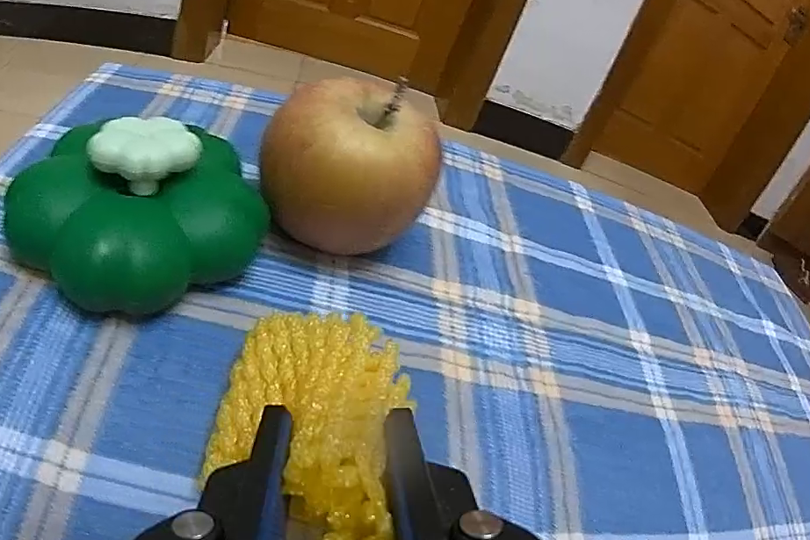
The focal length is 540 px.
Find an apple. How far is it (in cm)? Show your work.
Location: (348, 157)
Edge pixels: (260, 151), (435, 181)
Size in pixels = √((435 − 260)² + (181 − 151)²) = 178 px
Actual size ≈ 6.4 cm
Distance = focal length × actual size / size in pixels = 540 × 6.4 / 178 = 19.4 cm
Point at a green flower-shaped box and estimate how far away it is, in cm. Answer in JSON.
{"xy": [113, 248], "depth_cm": 15.1}
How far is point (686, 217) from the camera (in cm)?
183.0
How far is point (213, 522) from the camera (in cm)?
7.3
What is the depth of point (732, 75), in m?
1.640
